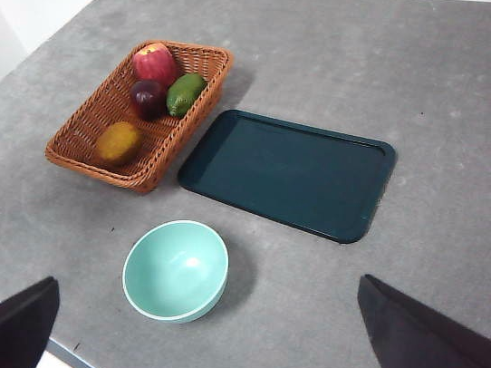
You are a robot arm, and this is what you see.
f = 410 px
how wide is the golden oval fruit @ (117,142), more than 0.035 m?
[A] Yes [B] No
A
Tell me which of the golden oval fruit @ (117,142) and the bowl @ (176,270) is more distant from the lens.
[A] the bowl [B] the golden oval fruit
B
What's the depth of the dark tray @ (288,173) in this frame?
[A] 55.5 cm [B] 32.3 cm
A
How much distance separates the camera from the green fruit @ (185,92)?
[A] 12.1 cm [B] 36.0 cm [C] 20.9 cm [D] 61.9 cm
D
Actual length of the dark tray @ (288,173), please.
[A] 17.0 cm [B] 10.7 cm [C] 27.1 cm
C
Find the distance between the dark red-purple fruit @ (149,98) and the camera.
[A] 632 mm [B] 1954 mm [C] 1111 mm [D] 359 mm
A
